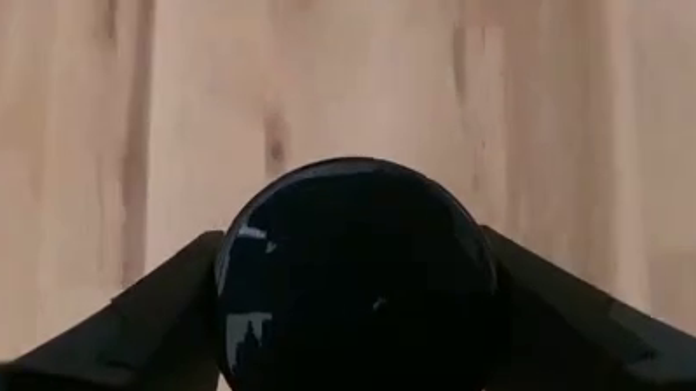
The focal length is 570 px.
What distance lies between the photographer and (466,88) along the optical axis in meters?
0.213

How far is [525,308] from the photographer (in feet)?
0.260

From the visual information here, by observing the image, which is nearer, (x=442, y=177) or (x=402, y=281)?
(x=402, y=281)

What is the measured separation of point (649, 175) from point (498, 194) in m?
0.052

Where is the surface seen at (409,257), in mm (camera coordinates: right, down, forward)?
(9, 9, 87)

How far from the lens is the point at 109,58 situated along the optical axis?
0.219 metres

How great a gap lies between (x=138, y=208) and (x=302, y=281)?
0.148 meters

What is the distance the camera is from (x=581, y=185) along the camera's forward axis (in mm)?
209

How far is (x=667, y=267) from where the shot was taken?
0.206m

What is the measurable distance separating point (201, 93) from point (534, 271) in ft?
0.532

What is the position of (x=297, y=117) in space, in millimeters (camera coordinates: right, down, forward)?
(-20, -30, 214)

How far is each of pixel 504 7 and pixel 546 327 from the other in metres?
0.169

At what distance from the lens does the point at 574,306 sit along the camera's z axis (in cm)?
7.7

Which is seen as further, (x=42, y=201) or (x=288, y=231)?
(x=42, y=201)

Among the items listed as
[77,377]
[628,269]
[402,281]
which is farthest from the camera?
[628,269]

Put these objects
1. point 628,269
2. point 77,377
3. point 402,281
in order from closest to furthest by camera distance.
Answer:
point 77,377, point 402,281, point 628,269

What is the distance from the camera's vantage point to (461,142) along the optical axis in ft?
0.694

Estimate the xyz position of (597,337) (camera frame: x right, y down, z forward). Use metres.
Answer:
(0.028, 0.016, 0.069)

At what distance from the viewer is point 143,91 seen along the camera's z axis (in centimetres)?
21.7

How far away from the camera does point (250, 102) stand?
0.216 metres

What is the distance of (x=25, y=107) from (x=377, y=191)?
0.193 m

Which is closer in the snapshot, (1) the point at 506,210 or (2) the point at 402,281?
(2) the point at 402,281

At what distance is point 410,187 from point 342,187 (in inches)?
0.41
